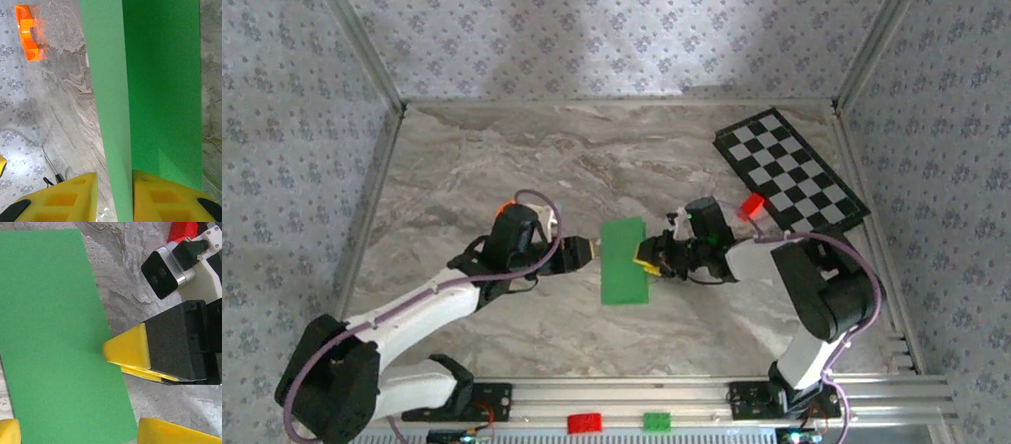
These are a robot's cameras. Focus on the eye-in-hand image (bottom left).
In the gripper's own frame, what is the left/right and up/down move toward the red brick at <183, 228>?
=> Right by 0.161 metres, up by 0.055 metres.
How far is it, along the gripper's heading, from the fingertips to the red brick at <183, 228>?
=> Approximately 0.354 metres.
